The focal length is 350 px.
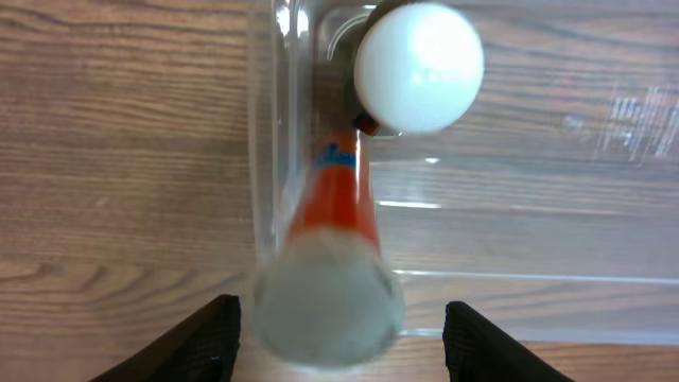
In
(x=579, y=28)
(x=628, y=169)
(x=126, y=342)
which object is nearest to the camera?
(x=579, y=28)

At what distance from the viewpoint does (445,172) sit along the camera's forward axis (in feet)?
0.684

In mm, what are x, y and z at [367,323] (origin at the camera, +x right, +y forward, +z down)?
(5, 72, 27)

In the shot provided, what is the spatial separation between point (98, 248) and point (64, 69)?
0.112m

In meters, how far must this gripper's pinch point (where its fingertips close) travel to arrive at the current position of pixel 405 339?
0.183

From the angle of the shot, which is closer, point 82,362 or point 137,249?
point 137,249

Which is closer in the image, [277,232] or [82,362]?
[277,232]

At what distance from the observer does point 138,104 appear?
19.2cm

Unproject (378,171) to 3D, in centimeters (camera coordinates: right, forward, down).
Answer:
(2.2, 20.8, -1.2)

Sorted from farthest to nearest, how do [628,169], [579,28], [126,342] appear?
1. [126,342]
2. [628,169]
3. [579,28]

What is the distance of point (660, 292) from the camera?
0.243 m

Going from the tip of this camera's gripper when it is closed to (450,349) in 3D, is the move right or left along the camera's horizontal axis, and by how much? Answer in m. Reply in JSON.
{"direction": "right", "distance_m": 0.030}

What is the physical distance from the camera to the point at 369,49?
77 millimetres

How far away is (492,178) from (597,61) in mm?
83

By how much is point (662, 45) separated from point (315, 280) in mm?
230

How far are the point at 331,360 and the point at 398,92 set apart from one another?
61 mm

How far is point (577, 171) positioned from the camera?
0.208 metres

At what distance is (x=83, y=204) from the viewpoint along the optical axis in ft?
0.701

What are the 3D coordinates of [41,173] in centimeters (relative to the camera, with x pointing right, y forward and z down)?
(-18.2, 20.6, -1.1)

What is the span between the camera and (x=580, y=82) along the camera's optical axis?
0.621 ft

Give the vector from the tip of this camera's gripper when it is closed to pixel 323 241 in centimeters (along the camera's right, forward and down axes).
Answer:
(-0.3, -2.1, -2.3)

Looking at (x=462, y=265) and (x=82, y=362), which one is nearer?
(x=462, y=265)

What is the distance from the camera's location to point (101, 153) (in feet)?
0.664

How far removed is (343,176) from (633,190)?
20.0 centimetres

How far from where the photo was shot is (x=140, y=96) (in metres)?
0.191

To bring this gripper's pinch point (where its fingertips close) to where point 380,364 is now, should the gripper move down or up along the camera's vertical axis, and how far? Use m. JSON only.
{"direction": "down", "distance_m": 0.099}

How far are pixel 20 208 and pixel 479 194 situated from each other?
0.287 metres
